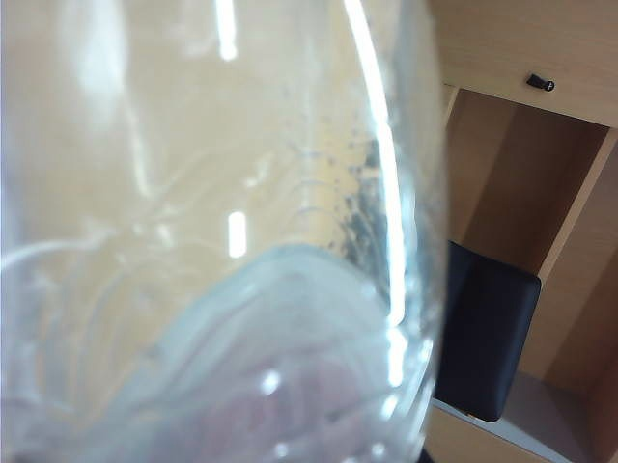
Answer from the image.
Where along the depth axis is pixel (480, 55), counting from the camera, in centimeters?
109.8 centimeters

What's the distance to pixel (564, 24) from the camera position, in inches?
40.0 inches

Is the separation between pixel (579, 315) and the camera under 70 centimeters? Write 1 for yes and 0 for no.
0

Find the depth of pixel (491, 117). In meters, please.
1.353 meters

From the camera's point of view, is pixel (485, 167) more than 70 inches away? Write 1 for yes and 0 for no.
0

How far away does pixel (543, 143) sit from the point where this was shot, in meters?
1.321 meters

